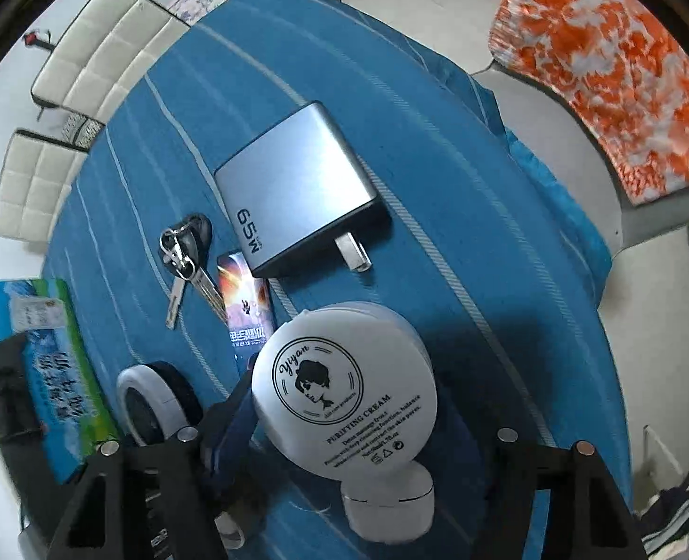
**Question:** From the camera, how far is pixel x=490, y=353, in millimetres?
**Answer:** 111 millimetres.

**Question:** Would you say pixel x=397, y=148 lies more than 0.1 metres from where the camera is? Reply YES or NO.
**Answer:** YES.

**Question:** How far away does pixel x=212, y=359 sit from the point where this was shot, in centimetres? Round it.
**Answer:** 15 centimetres.

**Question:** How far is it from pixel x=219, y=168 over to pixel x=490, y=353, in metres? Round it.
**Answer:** 0.14 metres.

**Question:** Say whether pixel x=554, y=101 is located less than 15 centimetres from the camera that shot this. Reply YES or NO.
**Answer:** NO.

